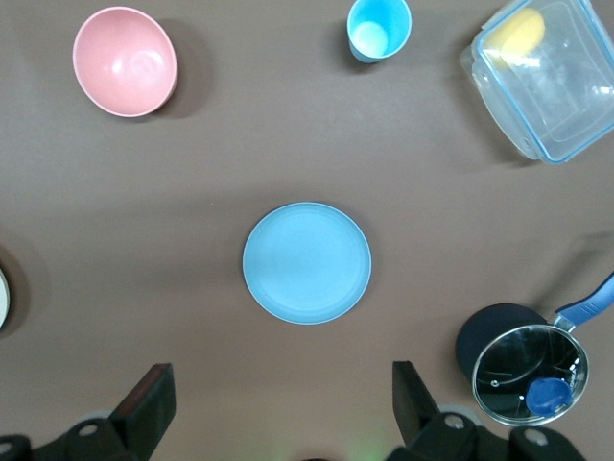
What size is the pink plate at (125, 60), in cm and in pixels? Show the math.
Physical size: about 13.9 cm
Opposite edges: (89, 97), (159, 27)
Size in pixels = sqrt((159 - 89)^2 + (97 - 27)^2) = 99 px
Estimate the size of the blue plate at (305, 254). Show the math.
Physical size: about 20.6 cm
Opposite edges: (243, 263), (370, 263)
Size in pixels = 370 - 243 = 127 px
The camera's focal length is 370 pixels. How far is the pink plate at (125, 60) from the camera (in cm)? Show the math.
Distance from the camera = focal length * physical size / size in pixels = 370 * 13.9 / 99 = 51.9 cm
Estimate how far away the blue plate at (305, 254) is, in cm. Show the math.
Distance from the camera = focal length * physical size / size in pixels = 370 * 20.6 / 127 = 60.0 cm
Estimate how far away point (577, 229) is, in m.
0.590
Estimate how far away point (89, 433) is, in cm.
10.2
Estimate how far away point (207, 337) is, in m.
0.643
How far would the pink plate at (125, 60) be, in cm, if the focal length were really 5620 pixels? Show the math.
Distance from the camera = focal length * physical size / size in pixels = 5620 * 13.9 / 99 = 789.1 cm
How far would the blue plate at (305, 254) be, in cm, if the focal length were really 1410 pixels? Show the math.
Distance from the camera = focal length * physical size / size in pixels = 1410 * 20.6 / 127 = 228.7 cm
